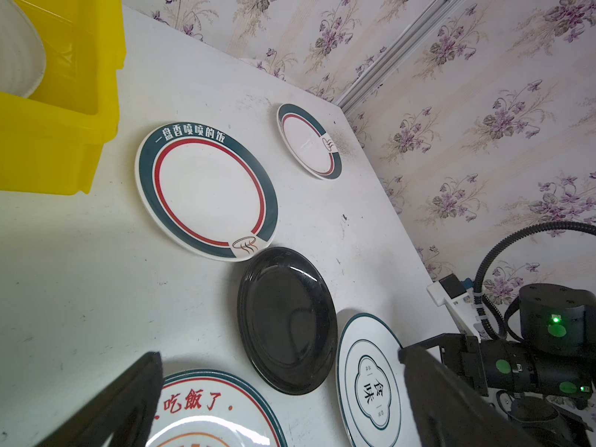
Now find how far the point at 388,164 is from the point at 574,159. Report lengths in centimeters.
around 39.0 cm

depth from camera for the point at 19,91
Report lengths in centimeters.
around 18.8 cm

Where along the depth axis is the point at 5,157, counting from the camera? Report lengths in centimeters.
around 15.2 cm

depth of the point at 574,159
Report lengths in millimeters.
around 559 mm

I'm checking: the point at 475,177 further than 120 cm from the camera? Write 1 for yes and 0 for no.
0

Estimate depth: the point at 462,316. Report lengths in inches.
around 14.9 in

